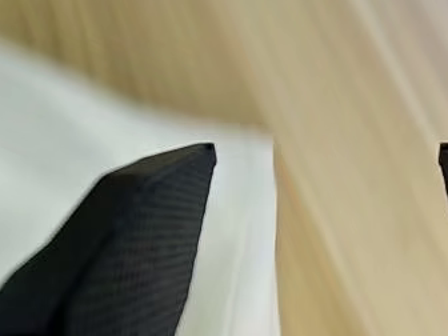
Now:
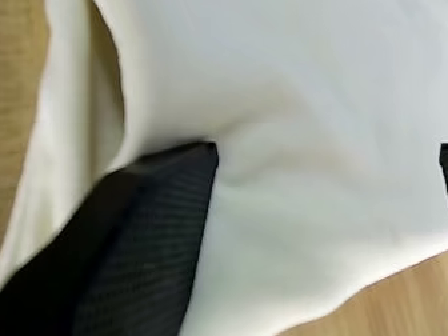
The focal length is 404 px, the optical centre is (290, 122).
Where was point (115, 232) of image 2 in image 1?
on the gripper
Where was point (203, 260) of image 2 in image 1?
moved
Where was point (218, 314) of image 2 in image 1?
moved
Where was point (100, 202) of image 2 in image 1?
on the gripper
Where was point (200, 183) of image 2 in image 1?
on the gripper
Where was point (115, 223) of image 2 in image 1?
on the gripper
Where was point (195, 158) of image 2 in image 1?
on the gripper
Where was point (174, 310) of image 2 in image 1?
on the gripper
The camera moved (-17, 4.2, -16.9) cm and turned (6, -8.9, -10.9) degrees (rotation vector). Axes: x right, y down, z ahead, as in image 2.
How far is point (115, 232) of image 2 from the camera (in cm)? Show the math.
Same point in image 1: it moves with the camera, so can't triangulate
Depth by eye ~ 6.2 cm
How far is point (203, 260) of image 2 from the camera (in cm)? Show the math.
Same point in image 1: it moved, so can't triangulate
Depth by eye ~ 8.8 cm
